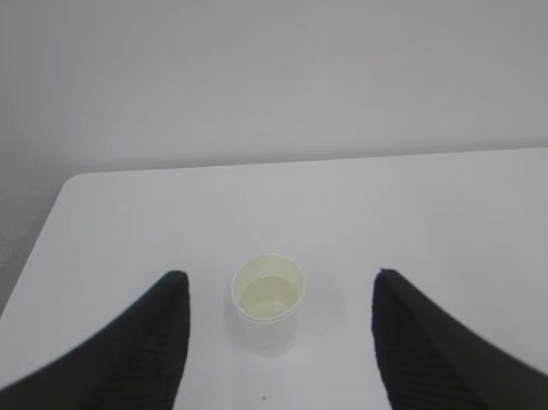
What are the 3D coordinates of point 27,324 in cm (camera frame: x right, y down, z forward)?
(-27.0, 13.1, 47.0)

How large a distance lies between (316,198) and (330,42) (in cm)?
21.3

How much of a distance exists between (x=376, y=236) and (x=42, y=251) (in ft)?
1.409

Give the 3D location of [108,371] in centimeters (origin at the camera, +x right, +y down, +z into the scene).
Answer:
(-2.8, 2.8, 7.2)

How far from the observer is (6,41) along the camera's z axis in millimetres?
523

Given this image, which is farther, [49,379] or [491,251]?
[491,251]

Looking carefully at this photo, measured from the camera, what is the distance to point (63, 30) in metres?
0.517

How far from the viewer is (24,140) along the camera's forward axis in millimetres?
635

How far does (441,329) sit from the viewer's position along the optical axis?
0.087m

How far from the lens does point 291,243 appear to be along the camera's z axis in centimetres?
54.7

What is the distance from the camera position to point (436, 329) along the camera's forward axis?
87 millimetres

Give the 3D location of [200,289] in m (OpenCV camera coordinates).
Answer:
(-0.086, 0.099, 0.499)

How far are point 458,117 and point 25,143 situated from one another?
662mm

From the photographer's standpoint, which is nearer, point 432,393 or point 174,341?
point 432,393

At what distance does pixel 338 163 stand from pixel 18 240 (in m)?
0.593

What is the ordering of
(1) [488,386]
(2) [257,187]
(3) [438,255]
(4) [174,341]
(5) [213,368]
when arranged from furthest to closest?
(2) [257,187], (3) [438,255], (5) [213,368], (4) [174,341], (1) [488,386]

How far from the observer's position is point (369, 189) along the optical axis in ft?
2.034

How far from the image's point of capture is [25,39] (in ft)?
1.716

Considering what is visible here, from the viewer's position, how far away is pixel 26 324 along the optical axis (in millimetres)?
470

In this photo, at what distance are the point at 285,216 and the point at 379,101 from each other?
225 millimetres

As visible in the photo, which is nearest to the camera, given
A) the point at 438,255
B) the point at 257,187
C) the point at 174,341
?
the point at 174,341

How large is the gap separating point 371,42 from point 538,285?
358mm

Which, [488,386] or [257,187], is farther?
[257,187]
